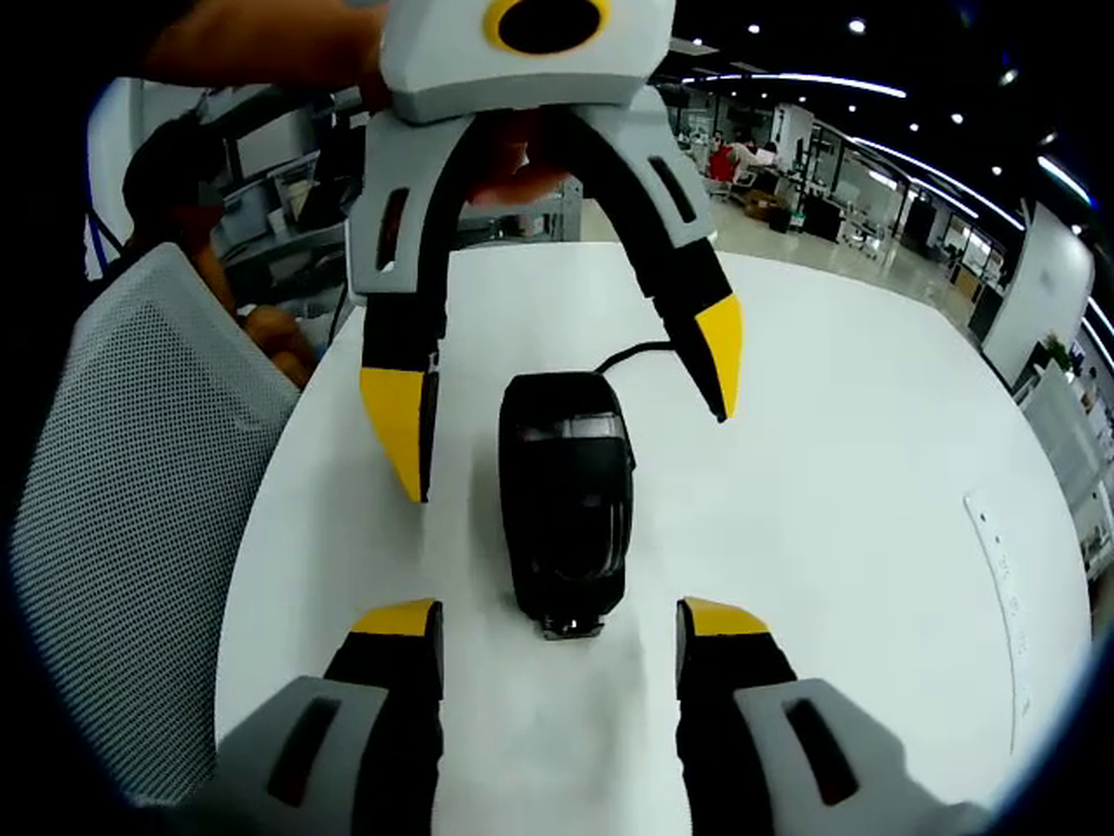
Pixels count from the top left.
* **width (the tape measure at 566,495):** 4 centimeters
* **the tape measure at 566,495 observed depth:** 11 centimeters
